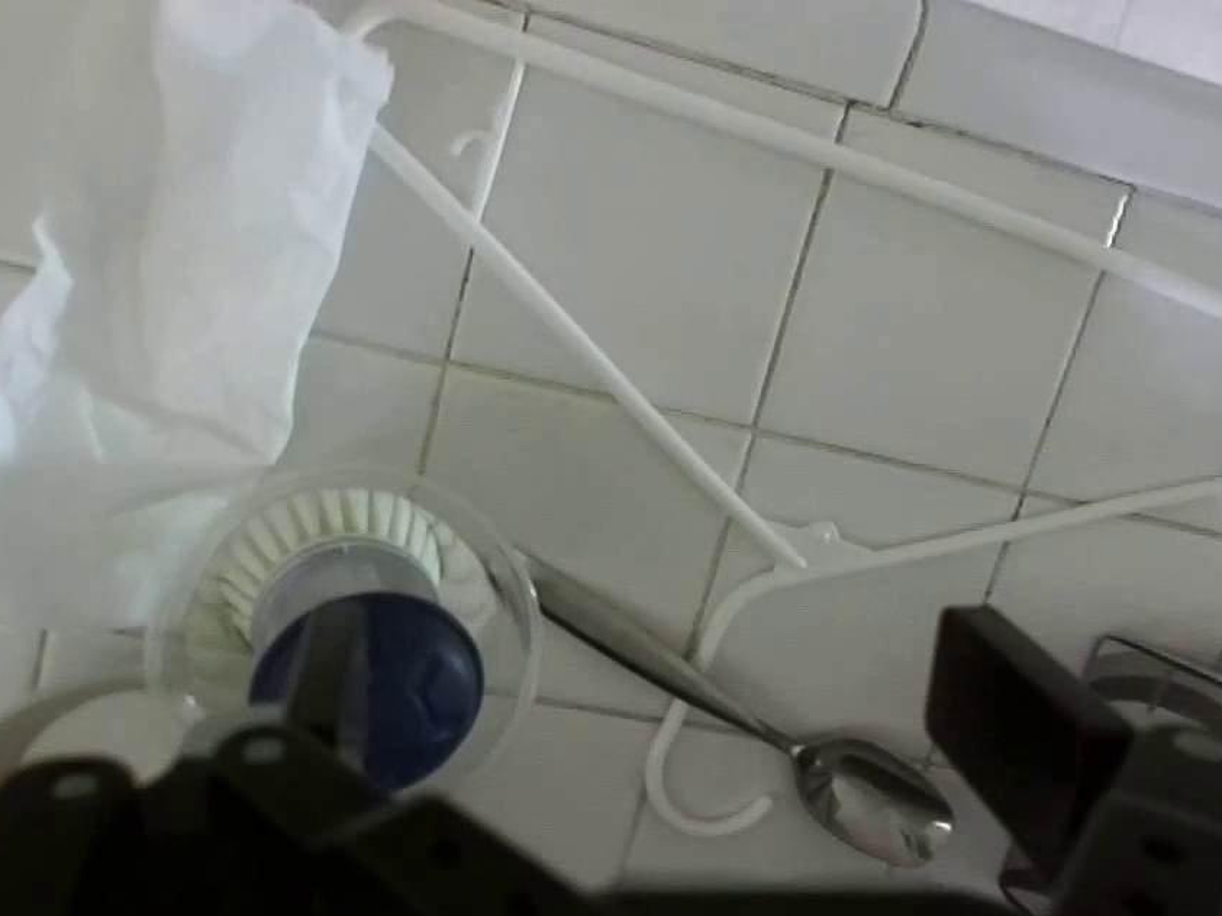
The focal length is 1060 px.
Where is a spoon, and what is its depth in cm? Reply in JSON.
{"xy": [877, 806], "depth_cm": 39.3}
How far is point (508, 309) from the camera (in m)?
0.35
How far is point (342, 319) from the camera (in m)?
0.34
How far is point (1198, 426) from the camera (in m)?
0.40
